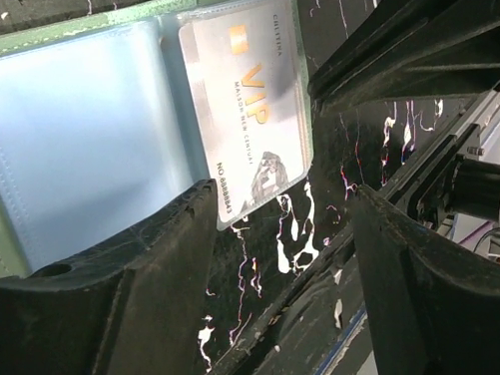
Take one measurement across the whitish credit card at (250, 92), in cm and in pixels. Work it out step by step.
True size ≈ 9.1 cm
Endpoints: (232, 3), (272, 197)
Size in pixels = √((272 - 232)² + (197 - 3)²) = 198 px
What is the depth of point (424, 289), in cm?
6.8
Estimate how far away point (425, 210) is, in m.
0.437
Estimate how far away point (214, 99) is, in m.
0.170
